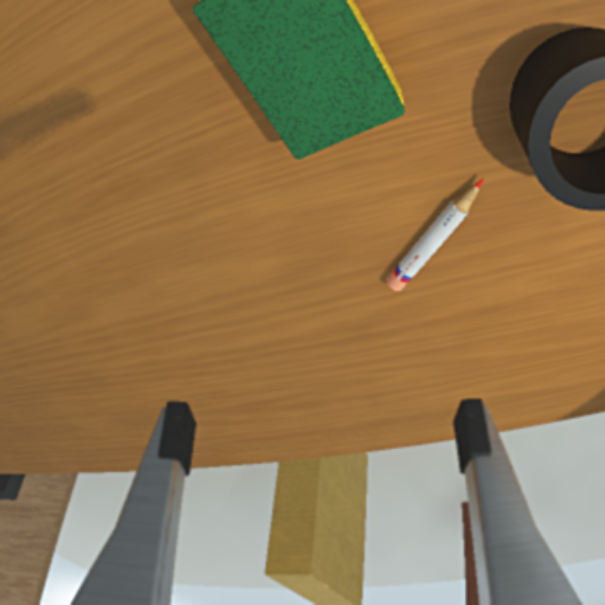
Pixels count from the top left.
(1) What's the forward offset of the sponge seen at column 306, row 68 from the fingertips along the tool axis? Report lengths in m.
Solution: 0.207 meters
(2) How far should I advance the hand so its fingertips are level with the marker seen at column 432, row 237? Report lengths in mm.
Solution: 213 millimeters
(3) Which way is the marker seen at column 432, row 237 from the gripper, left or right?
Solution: right
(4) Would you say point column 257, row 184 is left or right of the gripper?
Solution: left
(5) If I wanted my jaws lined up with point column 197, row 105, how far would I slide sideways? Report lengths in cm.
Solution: 7.7 centimeters to the left
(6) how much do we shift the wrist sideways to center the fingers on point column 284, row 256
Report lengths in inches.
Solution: 0.9 inches to the left
